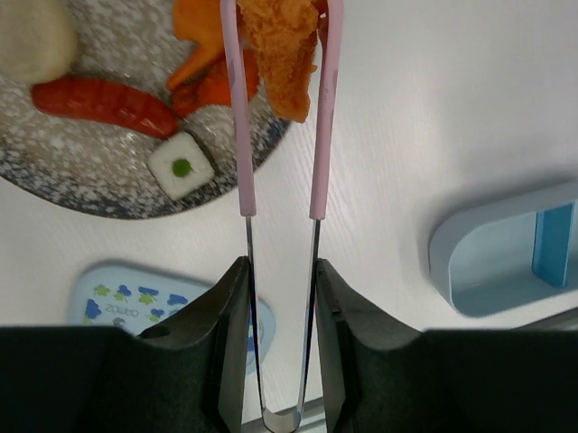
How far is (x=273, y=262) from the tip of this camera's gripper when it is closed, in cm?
18.2

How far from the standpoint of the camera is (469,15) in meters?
0.28

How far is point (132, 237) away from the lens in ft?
0.98

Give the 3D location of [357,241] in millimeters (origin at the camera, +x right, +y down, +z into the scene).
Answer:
(63, 20, 335)

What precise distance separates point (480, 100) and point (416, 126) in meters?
0.06

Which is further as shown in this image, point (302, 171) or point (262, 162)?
point (302, 171)

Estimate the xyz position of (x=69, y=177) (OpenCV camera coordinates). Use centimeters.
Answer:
(-16.8, -3.2, 26.5)

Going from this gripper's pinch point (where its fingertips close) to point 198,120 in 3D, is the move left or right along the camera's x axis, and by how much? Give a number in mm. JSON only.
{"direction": "left", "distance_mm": 69}

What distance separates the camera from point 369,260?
34.5cm

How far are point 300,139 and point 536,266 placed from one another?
0.29 m

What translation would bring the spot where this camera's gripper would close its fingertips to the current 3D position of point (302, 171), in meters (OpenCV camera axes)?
(0.013, -0.060, 0.153)

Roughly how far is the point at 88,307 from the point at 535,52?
44.4 cm

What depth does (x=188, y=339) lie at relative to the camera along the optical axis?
6.6 centimetres

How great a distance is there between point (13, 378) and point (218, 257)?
0.957 feet

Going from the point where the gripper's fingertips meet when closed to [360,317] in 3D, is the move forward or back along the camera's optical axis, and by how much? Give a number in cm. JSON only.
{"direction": "back", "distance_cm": 6.6}

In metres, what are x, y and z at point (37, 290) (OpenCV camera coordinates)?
(-0.221, 0.061, 0.304)

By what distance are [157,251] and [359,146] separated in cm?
19.8

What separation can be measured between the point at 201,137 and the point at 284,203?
0.292 ft

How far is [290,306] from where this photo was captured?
1.148 feet

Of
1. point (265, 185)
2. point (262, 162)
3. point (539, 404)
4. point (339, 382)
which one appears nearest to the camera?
point (539, 404)

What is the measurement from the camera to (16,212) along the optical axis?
278 millimetres

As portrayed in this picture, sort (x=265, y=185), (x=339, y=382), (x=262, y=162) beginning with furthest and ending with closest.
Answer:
(x=265, y=185) > (x=262, y=162) > (x=339, y=382)

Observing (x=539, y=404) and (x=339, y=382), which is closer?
(x=539, y=404)

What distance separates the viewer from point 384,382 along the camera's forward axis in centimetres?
4.9

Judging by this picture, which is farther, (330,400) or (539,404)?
(330,400)

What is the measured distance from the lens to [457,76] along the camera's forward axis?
293mm

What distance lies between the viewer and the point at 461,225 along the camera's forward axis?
313 millimetres
